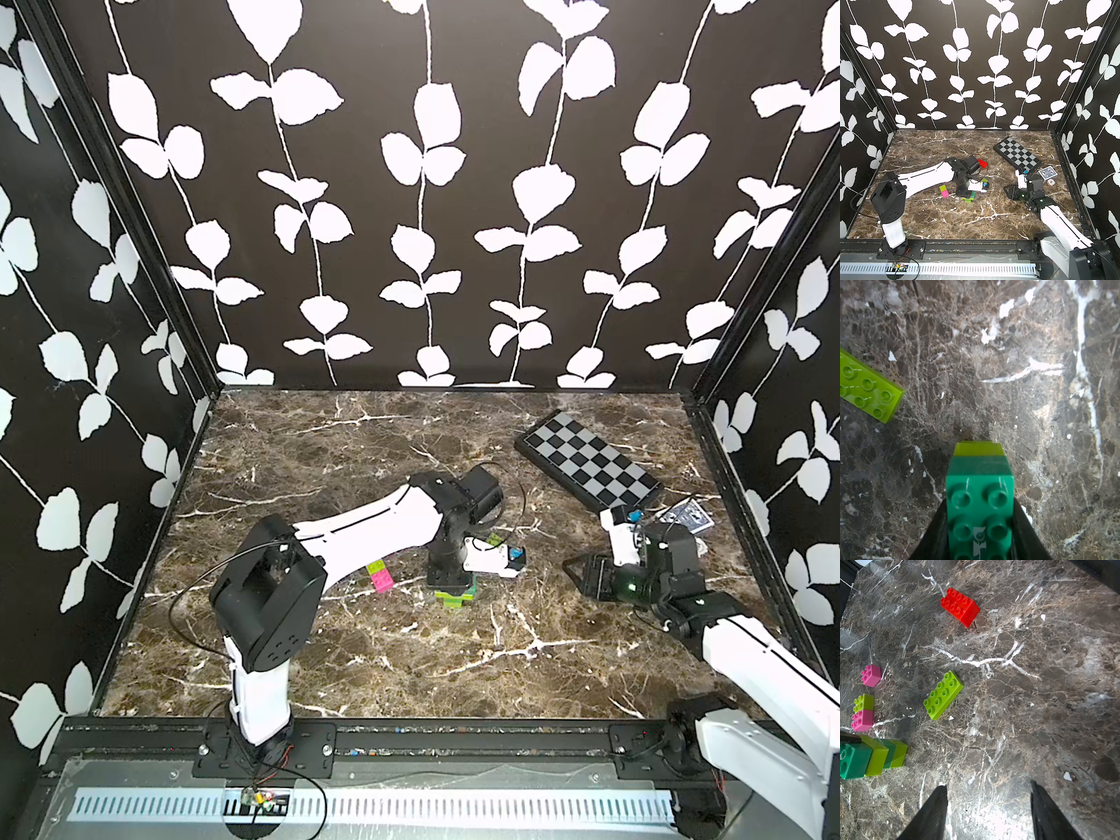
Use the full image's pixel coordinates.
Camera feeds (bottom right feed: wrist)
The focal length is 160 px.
What three-part shift, in the hand's frame, reaches the orange-red eight-stud brick near column 959, row 605 in mm? A rough figure will do. Answer in a sentence.

Relative to the gripper's fingertips, the orange-red eight-stud brick near column 959, row 605 is positioned 43 millimeters to the left, 93 millimeters up and 209 millimeters forward.

Looking at this frame, how far are the fingertips from the flat lime eight-stud plate near column 943, row 694 in mm? A rough figure will do. Answer in a sentence.

From the fingertips, the distance to the flat lime eight-stud plate near column 943, row 694 comes to 157 millimeters.

I'd like the distance from the camera to the single small pink brick near column 871, row 675. Answer in mm. A rough figure will do. Answer in a sentence.

The camera is separated from the single small pink brick near column 871, row 675 by 335 millimeters.

